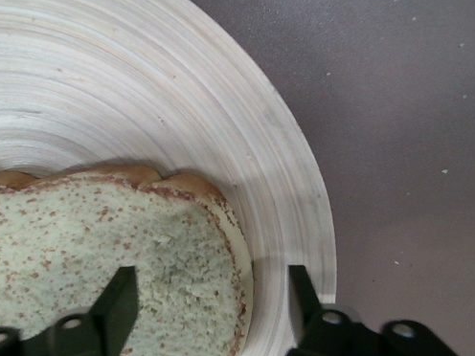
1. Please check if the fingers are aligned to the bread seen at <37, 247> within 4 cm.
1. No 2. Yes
1
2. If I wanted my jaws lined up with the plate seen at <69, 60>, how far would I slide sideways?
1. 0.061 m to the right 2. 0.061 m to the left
2
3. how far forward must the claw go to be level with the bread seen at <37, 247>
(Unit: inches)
0.3 in
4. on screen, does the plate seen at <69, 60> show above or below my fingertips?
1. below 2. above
2
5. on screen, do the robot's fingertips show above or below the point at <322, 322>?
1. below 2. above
2
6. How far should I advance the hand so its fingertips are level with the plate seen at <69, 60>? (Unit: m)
0.005 m
